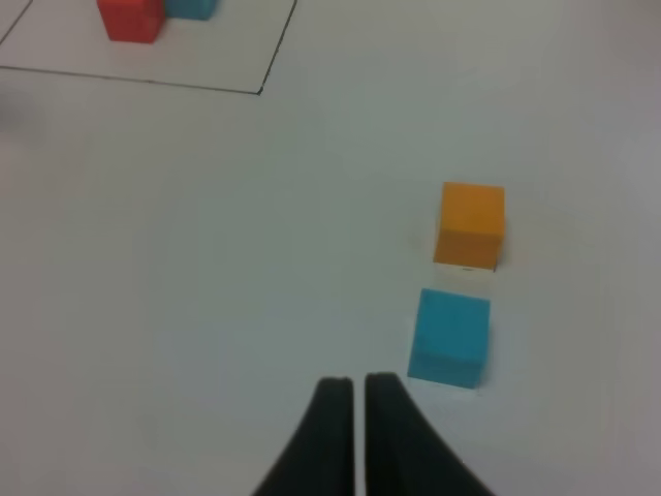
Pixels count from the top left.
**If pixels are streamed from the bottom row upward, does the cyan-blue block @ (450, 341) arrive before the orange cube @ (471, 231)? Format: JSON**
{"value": "yes"}

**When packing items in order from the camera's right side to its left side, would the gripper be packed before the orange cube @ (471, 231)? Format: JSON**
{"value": "no"}

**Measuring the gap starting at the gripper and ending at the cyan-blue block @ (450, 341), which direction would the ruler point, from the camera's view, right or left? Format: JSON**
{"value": "right"}

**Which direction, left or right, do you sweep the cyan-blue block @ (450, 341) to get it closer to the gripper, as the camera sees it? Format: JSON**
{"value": "left"}

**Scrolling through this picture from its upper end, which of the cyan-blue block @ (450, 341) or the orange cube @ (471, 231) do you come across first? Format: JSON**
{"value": "the orange cube"}

